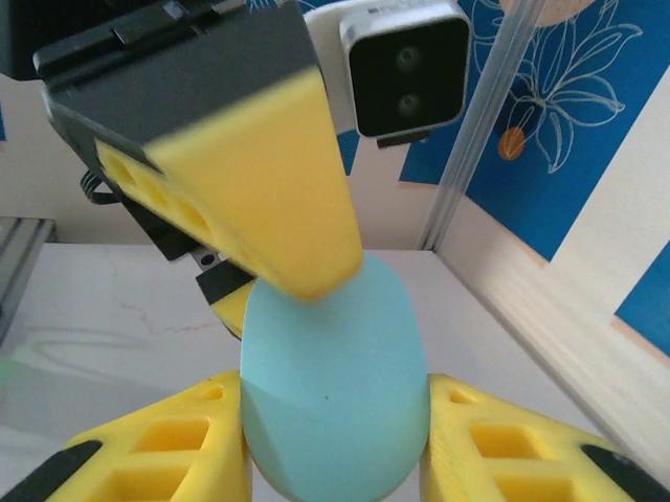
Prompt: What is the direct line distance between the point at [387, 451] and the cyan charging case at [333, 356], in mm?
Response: 21mm.

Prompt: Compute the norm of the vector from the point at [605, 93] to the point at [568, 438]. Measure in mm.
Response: 685mm.

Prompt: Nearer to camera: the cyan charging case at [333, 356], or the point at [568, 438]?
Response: The point at [568, 438].

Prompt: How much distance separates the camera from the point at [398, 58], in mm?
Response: 135mm.

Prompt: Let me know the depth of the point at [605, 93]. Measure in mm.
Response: 588mm.

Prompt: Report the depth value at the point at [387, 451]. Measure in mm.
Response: 78mm.

